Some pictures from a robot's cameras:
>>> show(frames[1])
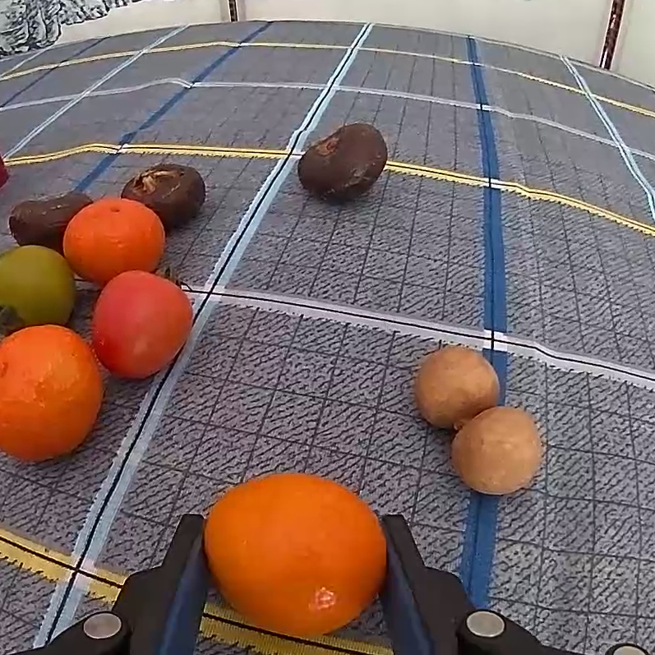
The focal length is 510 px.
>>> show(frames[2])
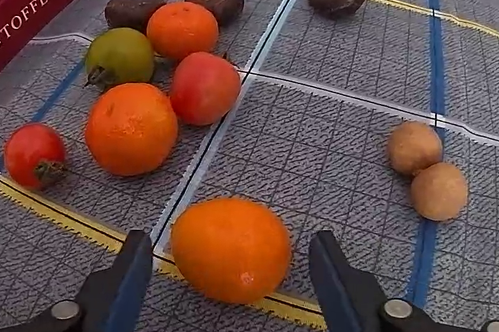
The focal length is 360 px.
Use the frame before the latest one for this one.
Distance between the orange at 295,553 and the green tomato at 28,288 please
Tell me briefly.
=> Approximately 12.8 cm.
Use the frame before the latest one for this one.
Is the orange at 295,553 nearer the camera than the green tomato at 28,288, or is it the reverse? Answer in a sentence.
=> That would be the orange.
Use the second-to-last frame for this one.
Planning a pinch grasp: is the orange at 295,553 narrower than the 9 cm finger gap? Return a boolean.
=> true
